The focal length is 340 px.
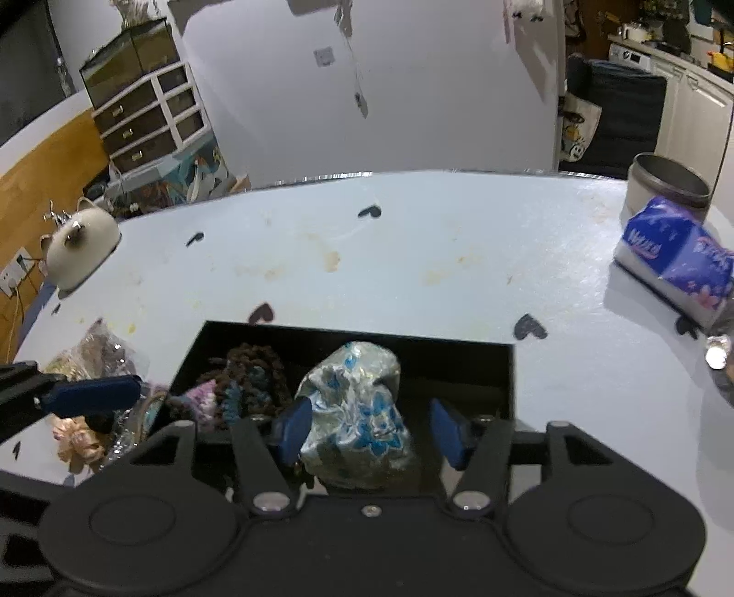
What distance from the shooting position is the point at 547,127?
0.816 meters

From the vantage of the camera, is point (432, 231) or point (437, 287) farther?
point (432, 231)

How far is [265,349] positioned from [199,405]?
0.182 ft

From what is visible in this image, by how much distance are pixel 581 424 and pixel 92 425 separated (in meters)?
0.390

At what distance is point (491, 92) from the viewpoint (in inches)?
30.57

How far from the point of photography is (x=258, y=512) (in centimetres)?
5.1

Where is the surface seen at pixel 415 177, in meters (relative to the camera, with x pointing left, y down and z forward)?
(-0.054, -0.185, 0.417)

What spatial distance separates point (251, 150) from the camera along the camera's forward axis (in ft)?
3.466

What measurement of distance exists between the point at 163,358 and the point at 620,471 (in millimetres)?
363

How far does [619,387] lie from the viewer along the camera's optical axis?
0.197 meters

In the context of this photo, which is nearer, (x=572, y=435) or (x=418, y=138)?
(x=572, y=435)

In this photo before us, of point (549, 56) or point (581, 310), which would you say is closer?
point (581, 310)

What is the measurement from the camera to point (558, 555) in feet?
0.124

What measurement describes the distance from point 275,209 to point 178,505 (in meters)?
0.438

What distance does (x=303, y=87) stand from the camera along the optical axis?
2.819 feet

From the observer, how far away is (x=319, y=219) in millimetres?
395

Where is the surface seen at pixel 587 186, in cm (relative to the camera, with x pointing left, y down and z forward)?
(-27.4, -17.0, 35.3)
